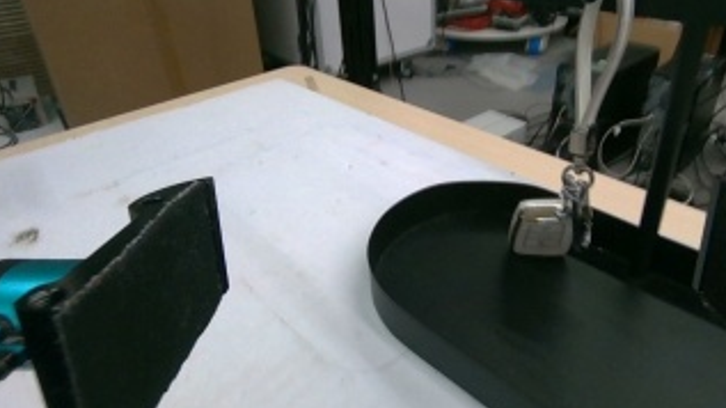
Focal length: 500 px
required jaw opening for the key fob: 3.8 cm
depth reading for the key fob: 32.3 cm
